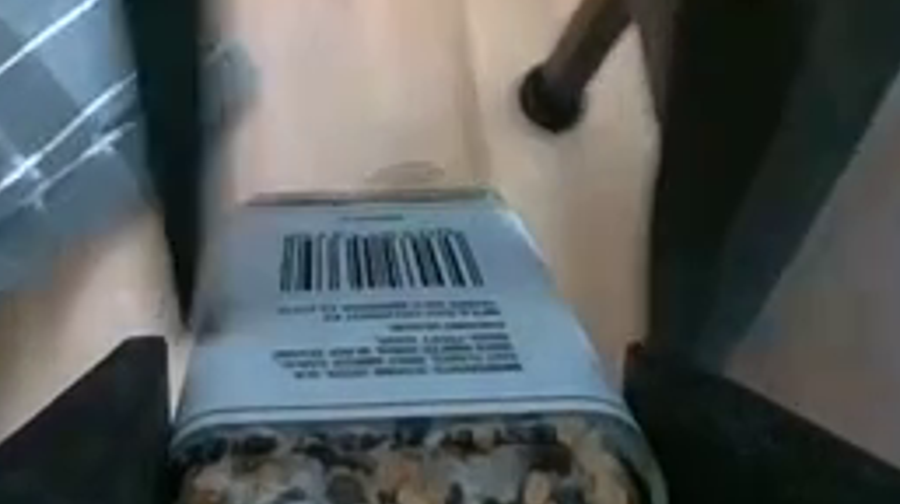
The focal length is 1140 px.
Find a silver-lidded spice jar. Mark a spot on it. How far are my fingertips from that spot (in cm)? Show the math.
Where the fingertips would meet: pixel (408, 390), depth ≈ 10.9 cm
Silver-lidded spice jar: pixel (404, 414), depth ≈ 9.0 cm
Ahead = object depth − fingertip depth = 9.0 − 10.9 = -1.9 cm
Right of the fingertips ≈ -0.2 cm
Down from the fingertips ≈ -0.1 cm
Distance = √(ahead² + right² + down²) = √((-1.9)² + (-0.2)² + (-0.1)²) = 1.9 cm
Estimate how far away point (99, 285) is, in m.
0.41
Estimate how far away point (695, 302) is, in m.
0.12
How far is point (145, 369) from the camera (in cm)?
9.9
